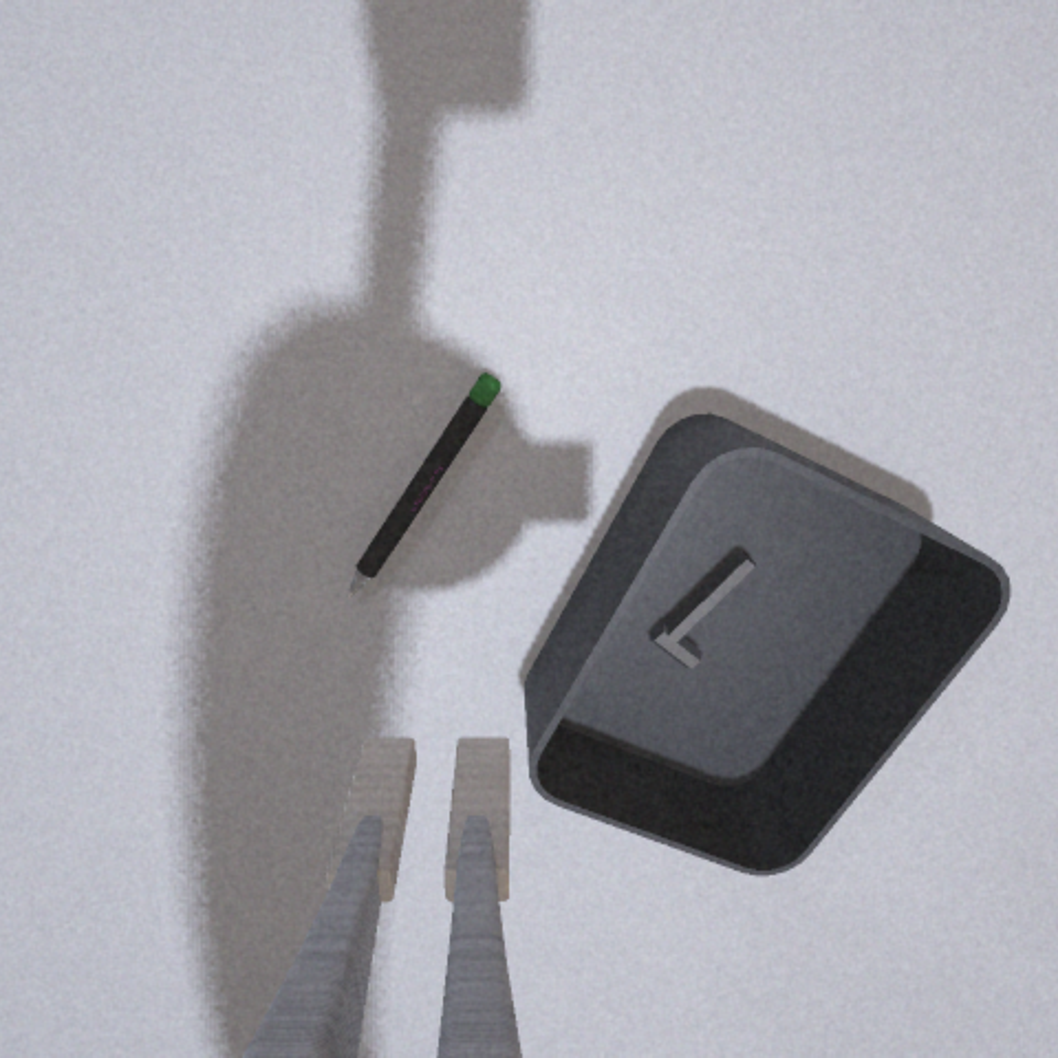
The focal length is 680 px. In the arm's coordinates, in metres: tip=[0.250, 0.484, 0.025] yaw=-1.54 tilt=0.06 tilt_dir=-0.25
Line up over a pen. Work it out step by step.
Pen: pixel (426, 479)
Spot straight below the gripper: (461, 562)
Offset right in the image ≈ -0.009 m
Offset up in the image ≈ 0.031 m
Image right, in the arm's axes = (cos(yaw), sin(yaw)) = (cos(-1.54), sin(-1.54)) = (0.031, -1.000)
Image up, in the arm's axes = (-sin(yaw), cos(yaw)) = (1.000, 0.031)
Move = offset right × image right + offset up × image up = -0.009 × (0.031, -1.000) + 0.031 × (1.000, 0.031) = (0.031, 0.010) m
Target = tip + move = (0.250, 0.484) + (0.031, 0.010) = (0.281, 0.494) m
Distance to move = √(0.031² + 0.010²) = 0.033 m
Lined up to begin with (within 0.02 m)? 0.033 ≥ 0.02, so no
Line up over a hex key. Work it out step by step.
Hex key: pixel (697, 609)
Spot straight below the gripper: (461, 562)
Offset right in the image ≈ 0.076 m
Offset up in the image ≈ -0.013 m
Image right, in the arm's axes = (cos(yaw), sin(yaw)) = (cos(-1.54), sin(-1.54)) = (0.031, -1.000)
Image up, in the arm's axes = (-sin(yaw), cos(yaw)) = (1.000, 0.031)
Move = offset right × image right + offset up × image up = 0.076 × (0.031, -1.000) + (-0.013) × (1.000, 0.031) = (-0.011, -0.076) m
Target = tip + move = (0.250, 0.484) + (-0.011, -0.076) = (0.239, 0.408) m
Distance to move = √((-0.011)² + (-0.076)²) = 0.077 m
Lined up to begin with (within 0.02 m)? 0.077 ≥ 0.02, so no
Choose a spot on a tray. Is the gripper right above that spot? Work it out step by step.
Tray: pixel (770, 651)
Spot straight below the gripper: (461, 562)
Offset right in the image ≈ 0.105 m
Offset up in the image ≈ -0.034 m
Image right, in the arm's axes = (cos(yaw), sin(yaw)) = (cos(-1.54), sin(-1.54)) = (0.031, -1.000)
Image up, in the arm's axes = (-sin(yaw), cos(yaw)) = (1.000, 0.031)
Move = offset right × image right + offset up × image up = 0.105 × (0.031, -1.000) + (-0.034) × (1.000, 0.031) = (-0.031, -0.106) m
Target = tip + move = (0.250, 0.484) + (-0.031, -0.106) = (0.219, 0.378) m
Distance to move = √((-0.031)² + (-0.106)²) = 0.110 m
Lined up (within 0.02 m)? 0.110 ≥ 0.02, so no
